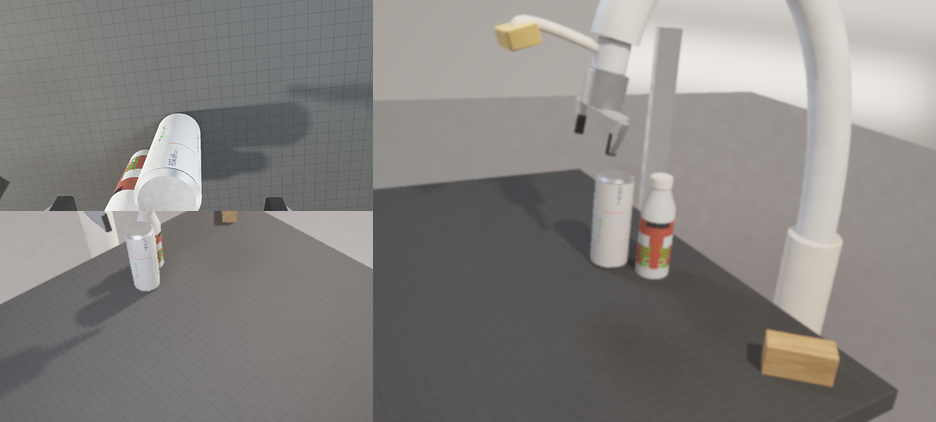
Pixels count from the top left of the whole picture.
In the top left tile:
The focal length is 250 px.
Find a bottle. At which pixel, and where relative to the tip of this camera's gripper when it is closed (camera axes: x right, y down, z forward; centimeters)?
(128, 184), offset (-5.0, 2.5, 11.5)

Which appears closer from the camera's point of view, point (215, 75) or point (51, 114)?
point (215, 75)

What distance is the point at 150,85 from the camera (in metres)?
0.30

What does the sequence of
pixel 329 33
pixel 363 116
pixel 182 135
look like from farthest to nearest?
pixel 363 116
pixel 329 33
pixel 182 135

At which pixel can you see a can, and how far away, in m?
(172, 167), 0.190 m

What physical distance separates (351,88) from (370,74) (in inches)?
0.99

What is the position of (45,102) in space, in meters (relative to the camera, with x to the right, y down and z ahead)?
(-0.176, -0.004, 0.318)

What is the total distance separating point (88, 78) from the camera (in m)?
0.31

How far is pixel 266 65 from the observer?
292 millimetres

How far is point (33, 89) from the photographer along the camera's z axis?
1.029 feet

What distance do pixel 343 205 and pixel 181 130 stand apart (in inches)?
10.14

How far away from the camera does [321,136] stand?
0.32 metres

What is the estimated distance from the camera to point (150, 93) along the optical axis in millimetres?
308

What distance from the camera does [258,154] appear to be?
0.33m

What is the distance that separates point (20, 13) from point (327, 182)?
429 millimetres

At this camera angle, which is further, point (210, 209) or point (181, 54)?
point (210, 209)

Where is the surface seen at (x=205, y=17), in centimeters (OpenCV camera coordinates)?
(2.1, -9.7, 28.0)

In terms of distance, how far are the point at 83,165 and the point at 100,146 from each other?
39mm

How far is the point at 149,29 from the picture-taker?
0.29m
